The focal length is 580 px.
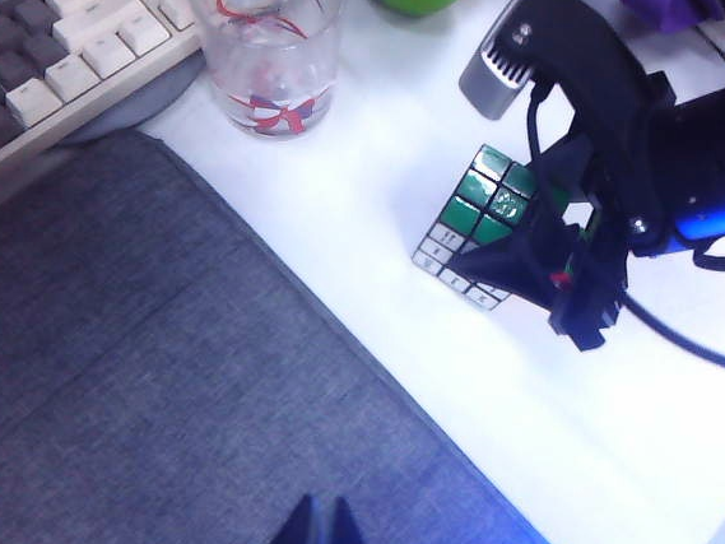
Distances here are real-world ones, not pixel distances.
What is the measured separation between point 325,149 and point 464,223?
11.4cm

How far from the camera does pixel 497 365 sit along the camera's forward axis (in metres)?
0.34

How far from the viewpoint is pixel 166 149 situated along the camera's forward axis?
0.33 metres

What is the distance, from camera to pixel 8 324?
11.43 inches

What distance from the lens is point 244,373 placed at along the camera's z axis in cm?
29.7

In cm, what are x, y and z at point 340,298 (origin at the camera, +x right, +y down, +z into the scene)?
(-1.3, 1.6, 33.7)

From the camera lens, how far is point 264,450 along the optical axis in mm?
287

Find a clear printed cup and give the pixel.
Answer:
(274, 46)

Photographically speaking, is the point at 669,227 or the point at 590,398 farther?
the point at 590,398

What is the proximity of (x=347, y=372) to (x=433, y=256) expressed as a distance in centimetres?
8.3

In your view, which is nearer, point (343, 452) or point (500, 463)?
point (343, 452)

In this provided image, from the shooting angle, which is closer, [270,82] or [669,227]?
[669,227]

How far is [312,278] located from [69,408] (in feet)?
0.46

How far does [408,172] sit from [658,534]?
253 millimetres

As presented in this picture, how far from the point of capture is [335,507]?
0.927ft

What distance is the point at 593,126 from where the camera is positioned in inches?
9.07

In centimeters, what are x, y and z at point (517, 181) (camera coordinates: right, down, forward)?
(8.1, -4.7, 29.8)

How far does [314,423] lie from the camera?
0.964 ft
